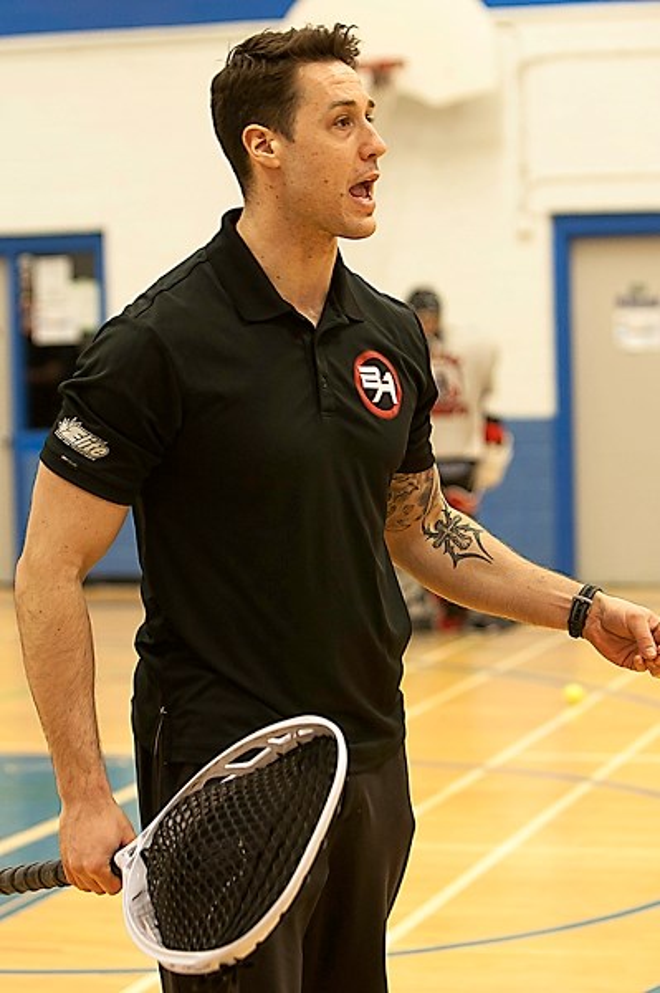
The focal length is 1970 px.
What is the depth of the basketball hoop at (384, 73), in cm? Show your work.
Endpoints: (358, 66), (404, 66)
Actual span ~ 37.0 cm
Span in the image = 404 - 358 = 46 px
Depth = focal length * actual span / span in the image = 1970 * 37.0 / 46 = 1584.6 cm
